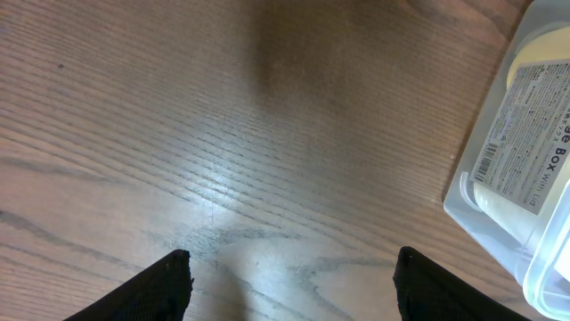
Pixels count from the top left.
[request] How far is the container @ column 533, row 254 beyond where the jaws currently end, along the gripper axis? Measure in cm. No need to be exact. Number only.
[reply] 4
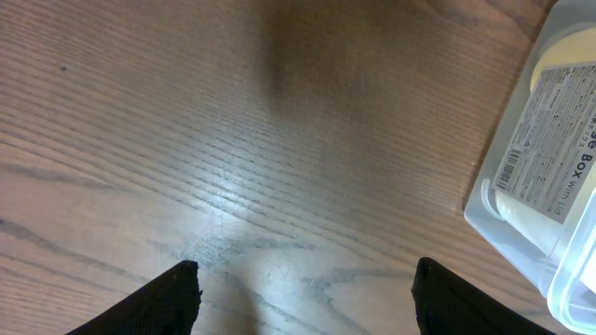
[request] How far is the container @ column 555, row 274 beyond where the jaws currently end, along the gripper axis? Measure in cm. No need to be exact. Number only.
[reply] 4
